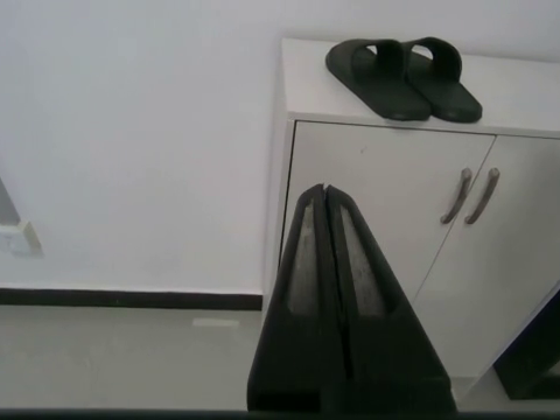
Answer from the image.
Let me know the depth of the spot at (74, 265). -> 38.4 in
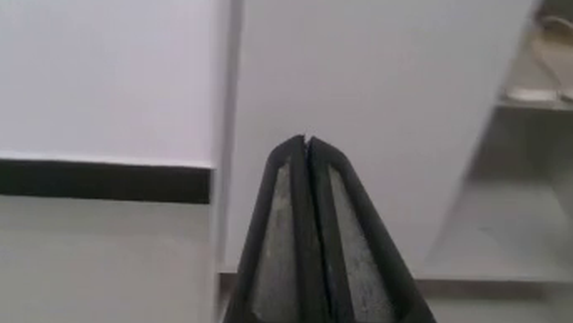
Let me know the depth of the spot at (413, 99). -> 20.2 in
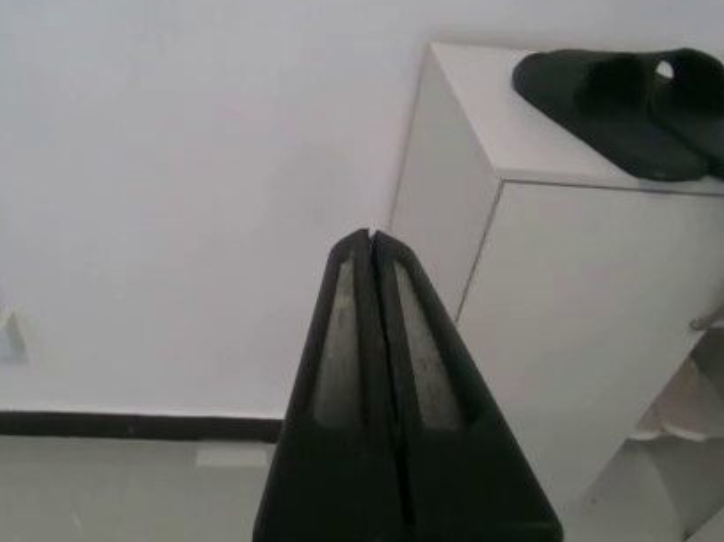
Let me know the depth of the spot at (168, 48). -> 24.6 in
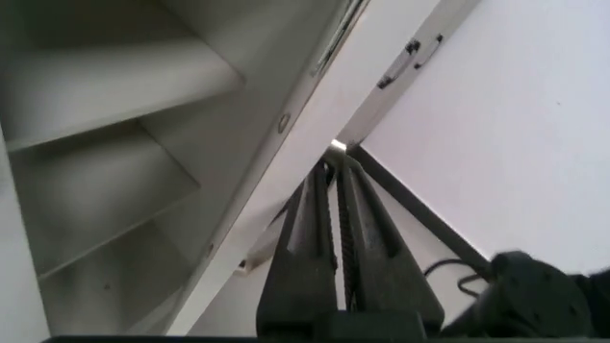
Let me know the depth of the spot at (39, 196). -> 17.1 in
